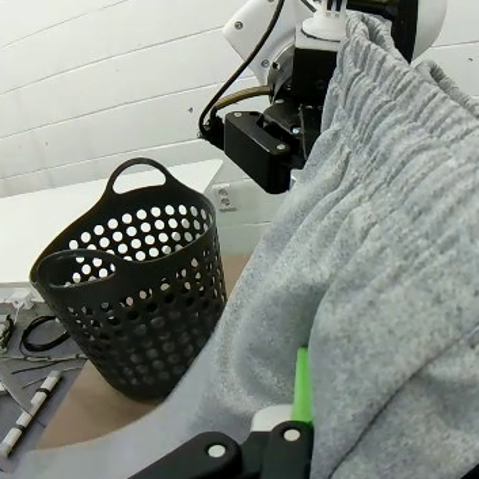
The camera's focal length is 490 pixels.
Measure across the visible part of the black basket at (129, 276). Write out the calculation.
Real size ≈ 23.7 cm
Edge pixels: (81, 349), (211, 203)
Apparent size = √((211 − 81)² + (349 − 203)²) = 195 px
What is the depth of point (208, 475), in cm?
8.5
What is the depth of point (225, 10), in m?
1.553
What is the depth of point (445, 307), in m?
0.074
